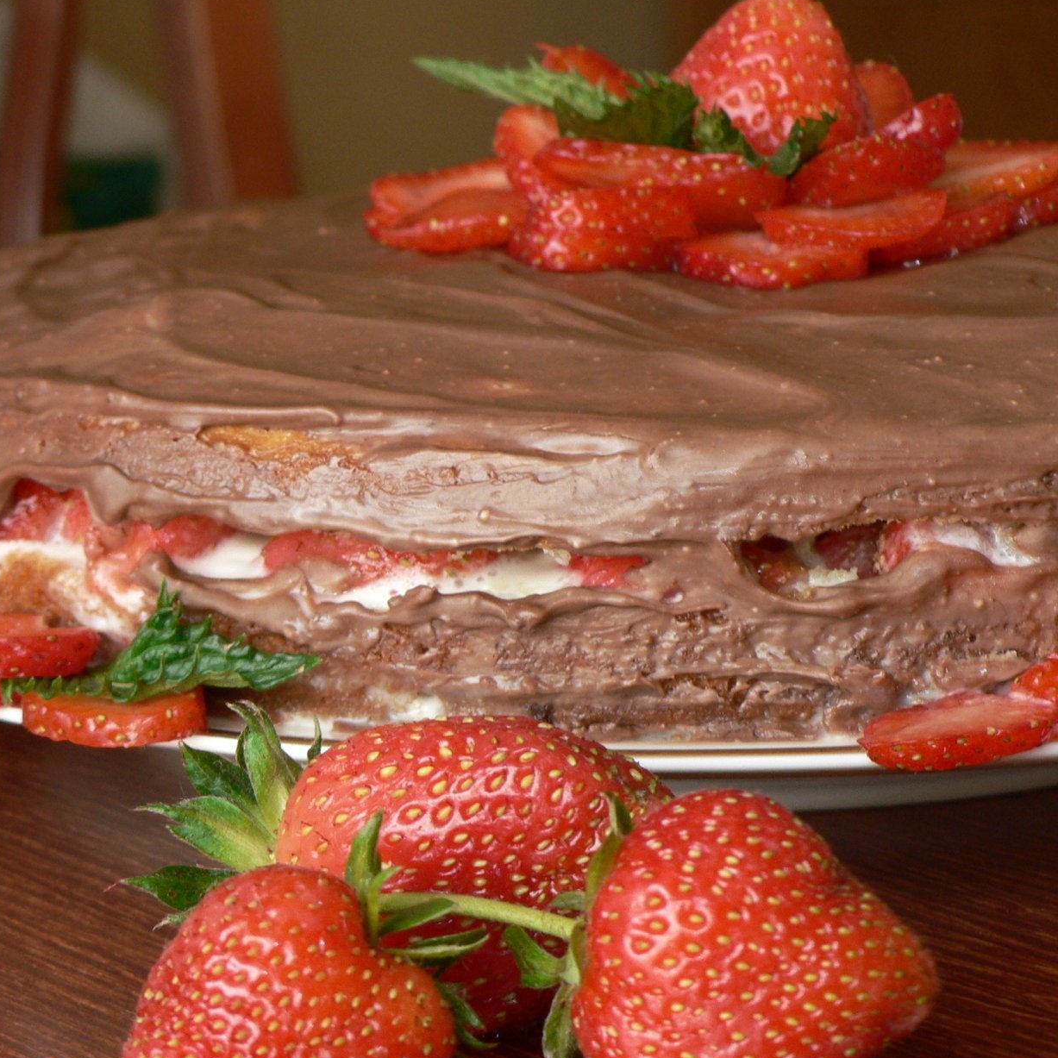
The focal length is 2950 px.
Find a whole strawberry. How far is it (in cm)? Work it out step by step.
Pixel: (431, 821)
Opposite edges: (153, 806), (669, 796)
Apparent size = √((669 − 153)² + (806 − 796)²) = 516 px
Physical size ≈ 5.2 cm
Depth = focal length × physical size ÷ apparent size = 2950 × 5.2 ÷ 516 = 29.7 cm
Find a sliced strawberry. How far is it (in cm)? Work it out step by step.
Pixel: (671, 167)
Opposite edges: (539, 153), (787, 194)
Apparent size = √((787 − 539)² + (194 − 153)²) = 251 px
Physical size ≈ 3.4 cm
Depth = focal length × physical size ÷ apparent size = 2950 × 3.4 ÷ 251 = 40.0 cm
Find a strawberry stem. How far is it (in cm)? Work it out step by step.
Pixel: (485, 910)
Opposite edges: (379, 896), (577, 925)
Apparent size = √((577 − 379)² + (925 − 896)²) = 200 px
Physical size ≈ 1.9 cm
Depth = focal length × physical size ÷ apparent size = 2950 × 1.9 ÷ 200 = 28.0 cm
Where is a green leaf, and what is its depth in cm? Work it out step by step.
Pixel: (172, 662)
Opposite edges: (3, 682), (318, 659)
Apparent size = √((318 − 3)² + (682 − 659)²) = 316 px
Physical size ≈ 3.9 cm
Depth = focal length × physical size ÷ apparent size = 2950 × 3.9 ÷ 316 = 36.4 cm
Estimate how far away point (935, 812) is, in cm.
35.5
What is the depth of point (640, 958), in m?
0.275
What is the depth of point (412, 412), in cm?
35.8
